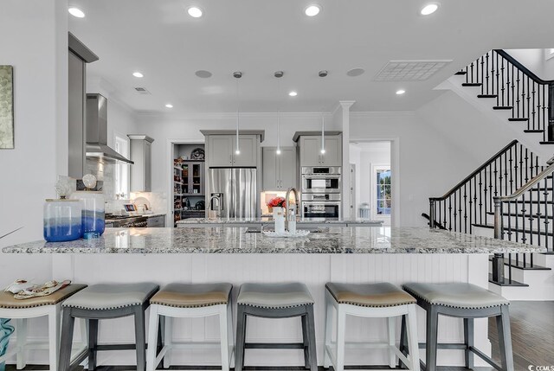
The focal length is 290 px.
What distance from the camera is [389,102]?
5.23 meters

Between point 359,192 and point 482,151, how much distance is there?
3.44m

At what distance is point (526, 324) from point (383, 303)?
7.38ft

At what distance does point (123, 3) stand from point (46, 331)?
266 centimetres

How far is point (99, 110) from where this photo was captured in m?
3.85

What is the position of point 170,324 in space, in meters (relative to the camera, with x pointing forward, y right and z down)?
(1.97, -0.73, 0.96)

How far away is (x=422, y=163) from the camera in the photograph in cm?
582

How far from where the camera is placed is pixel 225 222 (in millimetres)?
4164

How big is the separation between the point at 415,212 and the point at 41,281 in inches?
231

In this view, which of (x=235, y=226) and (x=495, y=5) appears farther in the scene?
(x=235, y=226)

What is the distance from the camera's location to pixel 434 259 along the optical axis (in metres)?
2.00

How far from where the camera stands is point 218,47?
10.5ft

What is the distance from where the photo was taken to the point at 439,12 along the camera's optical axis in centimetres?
261

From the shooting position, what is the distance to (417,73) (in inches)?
156

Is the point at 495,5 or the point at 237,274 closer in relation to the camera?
the point at 237,274

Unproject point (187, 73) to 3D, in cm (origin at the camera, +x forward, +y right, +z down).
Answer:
(391, -122, -154)

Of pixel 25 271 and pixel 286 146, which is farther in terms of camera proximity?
pixel 286 146

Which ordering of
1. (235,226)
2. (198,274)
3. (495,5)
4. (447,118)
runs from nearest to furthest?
(198,274), (495,5), (235,226), (447,118)

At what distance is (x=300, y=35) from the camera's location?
9.80 ft

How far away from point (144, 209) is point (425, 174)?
5730 mm

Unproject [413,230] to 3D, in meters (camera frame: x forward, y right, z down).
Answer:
(2.29, 1.09, 0.36)

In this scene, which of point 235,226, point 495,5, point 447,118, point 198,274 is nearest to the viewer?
point 198,274

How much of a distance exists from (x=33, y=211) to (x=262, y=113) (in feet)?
14.7
